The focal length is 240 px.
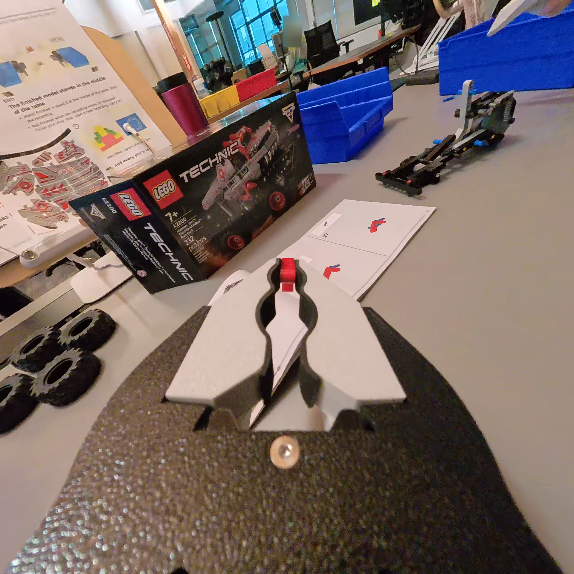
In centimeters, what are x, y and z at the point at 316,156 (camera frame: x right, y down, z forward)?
(6.1, -26.9, 49.7)

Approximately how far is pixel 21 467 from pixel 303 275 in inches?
11.83

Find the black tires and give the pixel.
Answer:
(60, 360)

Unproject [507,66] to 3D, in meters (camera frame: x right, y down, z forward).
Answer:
(0.427, -0.427, 0.467)

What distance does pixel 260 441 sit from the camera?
0.052 m

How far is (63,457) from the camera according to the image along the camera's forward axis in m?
0.202

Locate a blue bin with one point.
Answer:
(344, 114)

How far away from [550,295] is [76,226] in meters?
0.476

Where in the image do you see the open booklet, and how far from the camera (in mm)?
[366,239], 281 mm

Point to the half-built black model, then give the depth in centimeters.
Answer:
(447, 155), 31.6 centimeters

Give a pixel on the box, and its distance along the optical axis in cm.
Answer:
[211,198], 29.7 cm

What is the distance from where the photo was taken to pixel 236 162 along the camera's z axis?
0.307 m

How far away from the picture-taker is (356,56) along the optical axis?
244.7 centimetres

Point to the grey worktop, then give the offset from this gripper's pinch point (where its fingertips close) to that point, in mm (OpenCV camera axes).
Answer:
(465, 310), offset (137, 33, 32)

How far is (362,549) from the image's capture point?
3.8 cm

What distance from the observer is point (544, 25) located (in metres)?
0.396

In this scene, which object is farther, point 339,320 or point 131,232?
point 131,232

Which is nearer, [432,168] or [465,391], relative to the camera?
[465,391]

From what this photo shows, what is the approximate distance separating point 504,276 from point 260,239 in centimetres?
27.7

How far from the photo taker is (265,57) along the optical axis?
4.581 metres

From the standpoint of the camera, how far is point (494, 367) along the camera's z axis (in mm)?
153

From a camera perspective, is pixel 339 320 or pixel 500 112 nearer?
pixel 339 320
